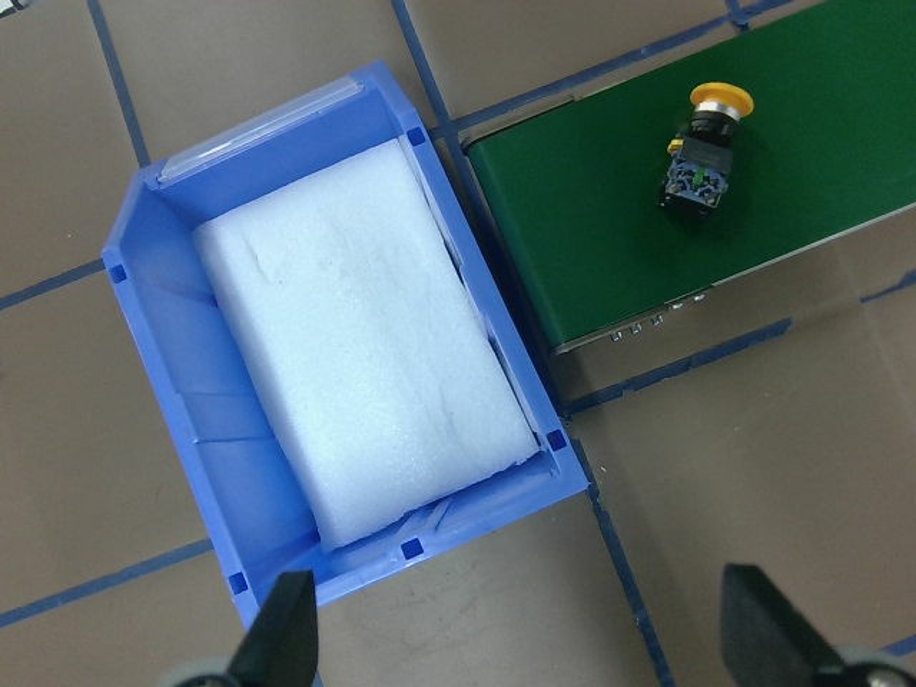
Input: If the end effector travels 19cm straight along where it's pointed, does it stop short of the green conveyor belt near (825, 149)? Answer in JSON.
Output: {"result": true}
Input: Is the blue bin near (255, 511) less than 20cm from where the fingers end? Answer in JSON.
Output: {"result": false}
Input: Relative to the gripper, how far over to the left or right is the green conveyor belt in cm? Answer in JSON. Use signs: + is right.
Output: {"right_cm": 22.4}
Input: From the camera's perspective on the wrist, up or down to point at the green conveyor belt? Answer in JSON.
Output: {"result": "up"}
